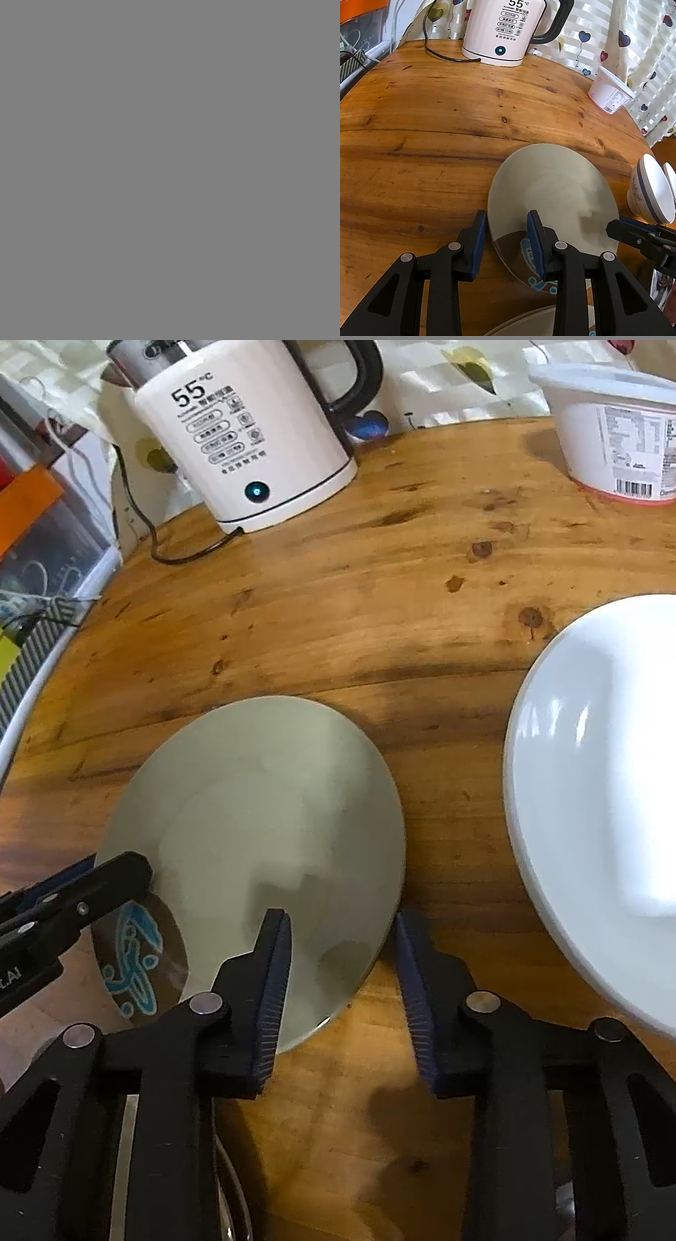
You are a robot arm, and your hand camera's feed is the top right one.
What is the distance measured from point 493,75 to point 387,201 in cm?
25.4

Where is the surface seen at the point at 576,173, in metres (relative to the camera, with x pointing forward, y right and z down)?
(0.168, 0.076, 0.006)

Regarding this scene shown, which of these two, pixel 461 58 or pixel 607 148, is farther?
pixel 461 58

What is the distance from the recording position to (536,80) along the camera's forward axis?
11.57 inches

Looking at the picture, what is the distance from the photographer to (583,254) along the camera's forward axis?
0.07m

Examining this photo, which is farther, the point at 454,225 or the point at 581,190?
the point at 581,190

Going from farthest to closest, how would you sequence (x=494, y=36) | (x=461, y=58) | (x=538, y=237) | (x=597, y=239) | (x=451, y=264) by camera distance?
(x=461, y=58) > (x=494, y=36) > (x=597, y=239) > (x=538, y=237) > (x=451, y=264)

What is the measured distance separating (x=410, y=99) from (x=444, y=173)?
0.410 ft

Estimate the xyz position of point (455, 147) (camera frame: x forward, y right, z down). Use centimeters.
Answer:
(15.6, -5.3, -2.1)

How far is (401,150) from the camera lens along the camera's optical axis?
13.6 cm

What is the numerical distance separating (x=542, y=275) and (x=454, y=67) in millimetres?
317

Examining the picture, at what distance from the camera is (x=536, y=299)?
0.10 m

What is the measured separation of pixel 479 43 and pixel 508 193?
0.968ft

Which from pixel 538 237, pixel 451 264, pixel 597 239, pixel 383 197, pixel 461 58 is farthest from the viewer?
pixel 461 58

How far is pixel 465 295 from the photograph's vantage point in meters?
0.09

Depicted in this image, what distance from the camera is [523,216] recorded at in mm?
127

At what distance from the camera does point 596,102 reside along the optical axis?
0.33 metres

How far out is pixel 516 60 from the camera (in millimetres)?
291

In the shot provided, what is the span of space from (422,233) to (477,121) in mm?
135

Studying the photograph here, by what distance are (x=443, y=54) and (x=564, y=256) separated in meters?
0.39

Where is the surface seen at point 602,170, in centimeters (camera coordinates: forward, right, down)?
(21.0, 14.0, 0.3)

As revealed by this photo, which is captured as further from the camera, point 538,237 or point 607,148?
point 607,148

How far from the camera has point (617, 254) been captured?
0.15 meters
